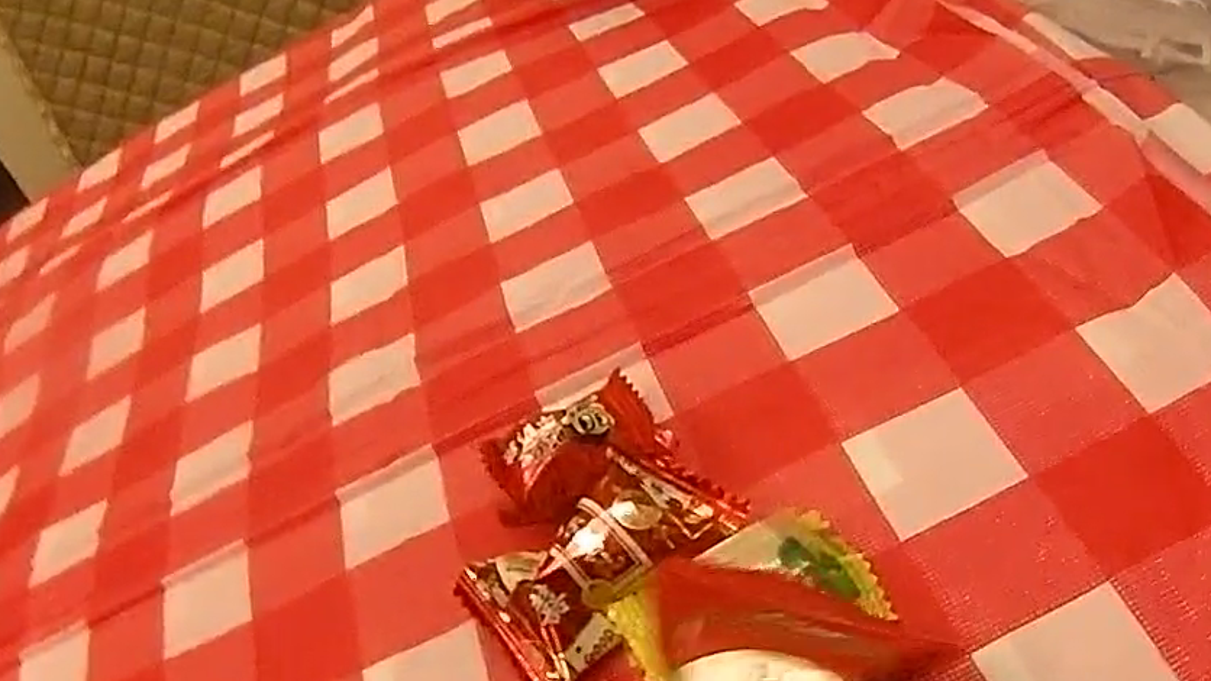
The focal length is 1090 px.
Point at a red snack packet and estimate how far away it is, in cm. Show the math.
Pixel: (556, 451)
Edge pixels: (503, 490), (651, 411)
Size in pixels = √((651 - 503)² + (490 - 411)²) = 168 px
Actual size ≈ 3.6 cm
Distance from the camera = focal length × actual size / size in pixels = 1090 × 3.6 / 168 = 23.4 cm
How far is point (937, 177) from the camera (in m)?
0.267
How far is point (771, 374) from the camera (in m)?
0.240
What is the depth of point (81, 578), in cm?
26.9
